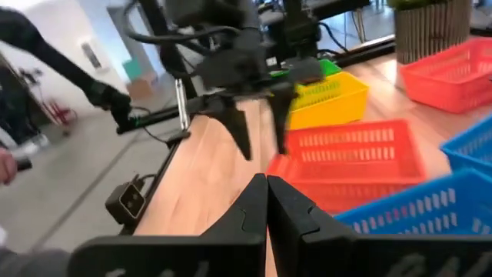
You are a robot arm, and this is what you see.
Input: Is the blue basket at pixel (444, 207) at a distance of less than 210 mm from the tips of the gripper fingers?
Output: yes
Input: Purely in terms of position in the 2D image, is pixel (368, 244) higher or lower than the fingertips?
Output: lower
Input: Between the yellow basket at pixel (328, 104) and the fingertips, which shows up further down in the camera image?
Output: the fingertips
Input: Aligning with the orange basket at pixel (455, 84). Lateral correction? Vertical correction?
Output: right by 266 mm, up by 11 mm
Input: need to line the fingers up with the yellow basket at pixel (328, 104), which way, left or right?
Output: right
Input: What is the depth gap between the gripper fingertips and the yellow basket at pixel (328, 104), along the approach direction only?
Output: about 290 mm
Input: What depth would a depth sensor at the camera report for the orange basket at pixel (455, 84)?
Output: about 328 mm
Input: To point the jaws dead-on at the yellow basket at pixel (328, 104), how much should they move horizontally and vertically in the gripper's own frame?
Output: right by 117 mm, down by 28 mm
